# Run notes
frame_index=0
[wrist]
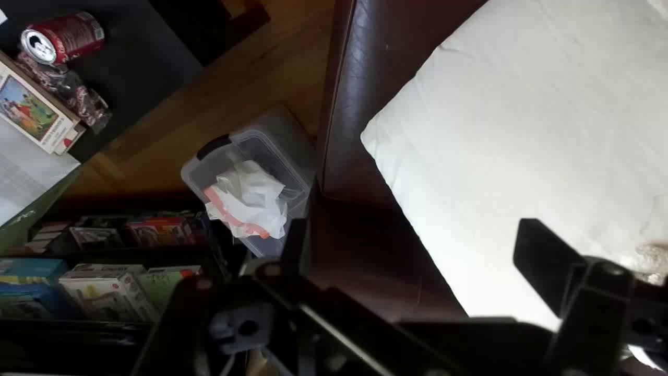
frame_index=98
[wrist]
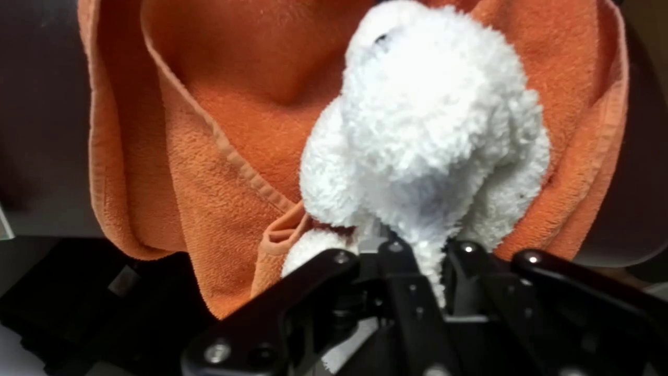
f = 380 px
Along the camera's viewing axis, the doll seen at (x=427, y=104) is 12.6 centimetres out.
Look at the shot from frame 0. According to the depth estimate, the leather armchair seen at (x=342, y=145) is 78.8 centimetres from the camera.
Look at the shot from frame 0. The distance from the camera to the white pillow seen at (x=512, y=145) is 46.2 centimetres.
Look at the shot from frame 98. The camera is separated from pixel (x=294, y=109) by 21.9 centimetres.
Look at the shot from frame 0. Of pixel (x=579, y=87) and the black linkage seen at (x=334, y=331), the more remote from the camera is pixel (x=579, y=87).
